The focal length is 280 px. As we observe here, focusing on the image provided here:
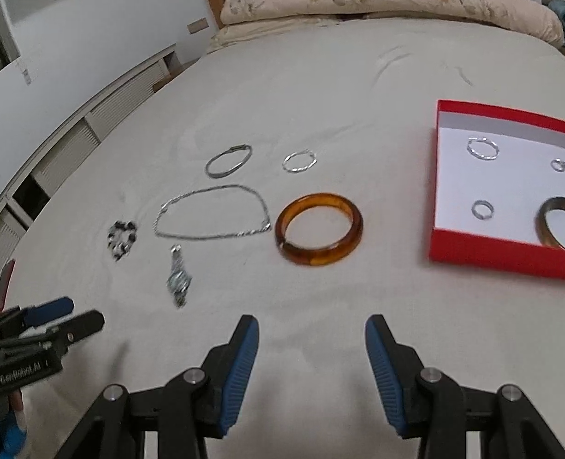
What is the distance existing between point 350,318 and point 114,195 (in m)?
0.465

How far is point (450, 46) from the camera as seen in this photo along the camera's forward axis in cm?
54.2

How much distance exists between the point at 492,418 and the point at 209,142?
0.476 metres

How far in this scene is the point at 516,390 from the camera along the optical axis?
0.173 ft

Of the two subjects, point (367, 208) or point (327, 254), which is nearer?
point (327, 254)

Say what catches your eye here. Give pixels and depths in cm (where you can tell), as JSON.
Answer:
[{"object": "red box", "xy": [533, 260], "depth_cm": 14.0}, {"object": "amber bangle", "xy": [319, 230]}]

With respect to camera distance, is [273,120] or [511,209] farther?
[273,120]

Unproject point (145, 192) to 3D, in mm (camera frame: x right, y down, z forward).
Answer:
(-215, -60, 406)

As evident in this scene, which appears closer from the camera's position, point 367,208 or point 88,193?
point 367,208

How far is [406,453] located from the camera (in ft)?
0.374

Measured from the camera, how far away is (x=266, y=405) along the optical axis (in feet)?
0.529

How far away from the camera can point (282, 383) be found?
0.169 meters

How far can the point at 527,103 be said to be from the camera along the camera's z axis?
0.299 m

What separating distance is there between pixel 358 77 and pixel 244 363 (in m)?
0.528

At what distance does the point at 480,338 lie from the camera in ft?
0.466

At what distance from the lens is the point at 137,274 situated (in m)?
0.286

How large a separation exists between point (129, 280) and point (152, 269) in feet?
0.117

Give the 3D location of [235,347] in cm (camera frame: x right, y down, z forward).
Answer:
(-1.7, 4.1, 9.4)
